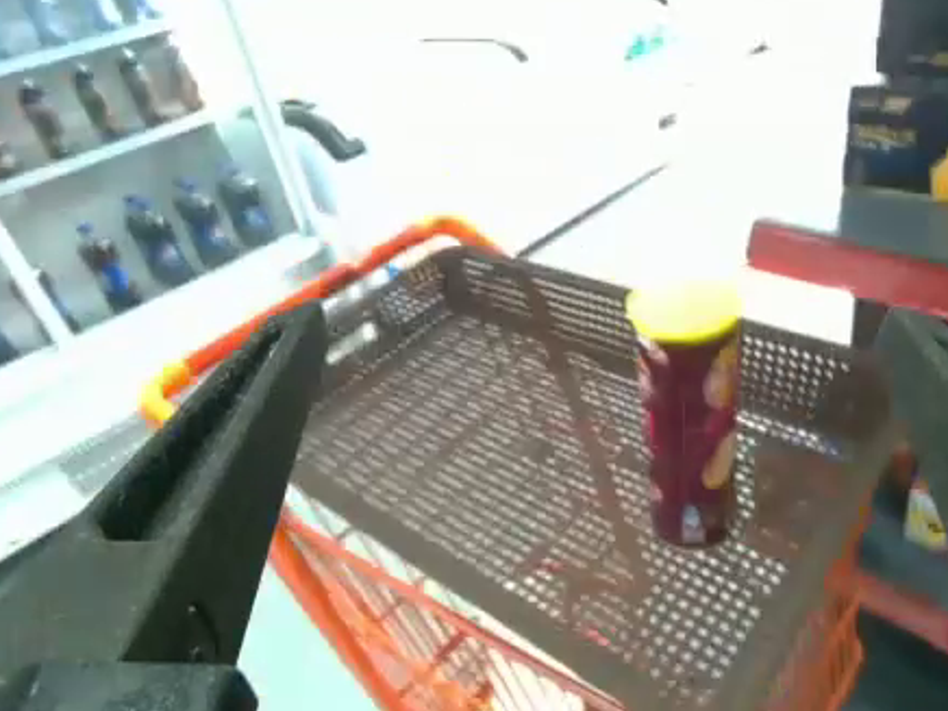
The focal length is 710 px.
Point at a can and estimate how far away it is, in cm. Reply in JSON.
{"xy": [683, 316], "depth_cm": 43.0}
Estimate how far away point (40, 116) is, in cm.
172.3
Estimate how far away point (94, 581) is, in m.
0.074
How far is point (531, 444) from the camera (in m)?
0.653
